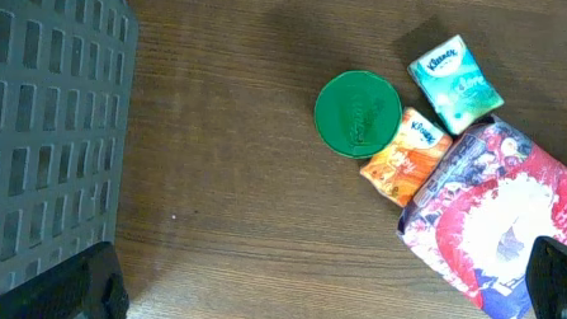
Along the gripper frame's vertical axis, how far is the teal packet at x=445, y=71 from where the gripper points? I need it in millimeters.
Down 51 mm

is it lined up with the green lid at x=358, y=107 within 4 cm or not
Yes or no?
No

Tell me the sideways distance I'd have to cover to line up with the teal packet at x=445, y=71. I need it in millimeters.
Right 103 mm

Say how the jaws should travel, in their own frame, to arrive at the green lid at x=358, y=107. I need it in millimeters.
Right 23 mm, down 58 mm and forward 211 mm

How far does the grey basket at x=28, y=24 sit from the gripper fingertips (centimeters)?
24.2 cm

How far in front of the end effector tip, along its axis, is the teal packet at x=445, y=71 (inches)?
10.7 in

